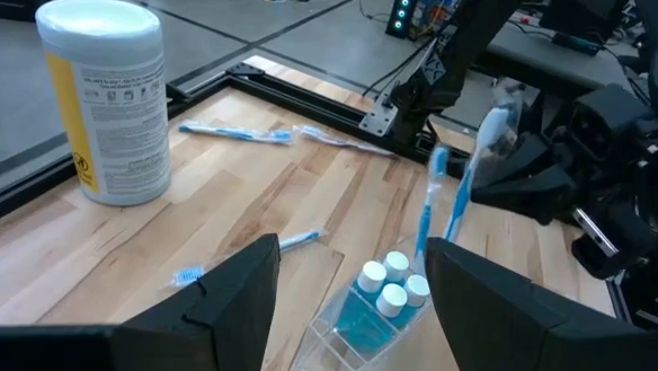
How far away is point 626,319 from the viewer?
0.49 m

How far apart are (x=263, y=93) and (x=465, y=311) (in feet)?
2.26

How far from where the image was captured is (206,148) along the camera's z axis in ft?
1.87

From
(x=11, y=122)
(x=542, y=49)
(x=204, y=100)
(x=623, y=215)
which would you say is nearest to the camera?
(x=623, y=215)

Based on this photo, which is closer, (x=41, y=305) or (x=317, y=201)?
(x=41, y=305)

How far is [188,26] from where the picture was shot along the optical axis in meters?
3.07

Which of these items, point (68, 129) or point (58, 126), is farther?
point (58, 126)

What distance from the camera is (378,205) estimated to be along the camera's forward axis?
55.7 centimetres

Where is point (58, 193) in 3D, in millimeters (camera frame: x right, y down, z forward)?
(-333, 10, 438)

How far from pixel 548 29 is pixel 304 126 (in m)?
0.86

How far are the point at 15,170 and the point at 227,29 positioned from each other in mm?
2161

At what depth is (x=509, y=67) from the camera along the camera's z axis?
0.88 m

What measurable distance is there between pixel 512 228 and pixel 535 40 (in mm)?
683

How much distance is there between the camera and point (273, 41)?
3.21 metres

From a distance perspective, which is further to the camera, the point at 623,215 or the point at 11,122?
the point at 11,122

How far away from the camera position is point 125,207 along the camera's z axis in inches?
17.46

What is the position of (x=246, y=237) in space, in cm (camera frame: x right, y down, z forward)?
(-10.4, 6.5, 45.3)

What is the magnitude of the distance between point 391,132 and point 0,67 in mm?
2521

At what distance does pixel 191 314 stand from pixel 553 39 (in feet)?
4.12

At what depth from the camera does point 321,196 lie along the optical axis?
544 millimetres

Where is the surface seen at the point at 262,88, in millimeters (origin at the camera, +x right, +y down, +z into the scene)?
(-132, -193, 725)

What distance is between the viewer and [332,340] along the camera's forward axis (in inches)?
14.90

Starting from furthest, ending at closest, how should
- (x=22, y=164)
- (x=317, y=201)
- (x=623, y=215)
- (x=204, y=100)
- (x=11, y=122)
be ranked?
(x=11, y=122), (x=22, y=164), (x=204, y=100), (x=317, y=201), (x=623, y=215)
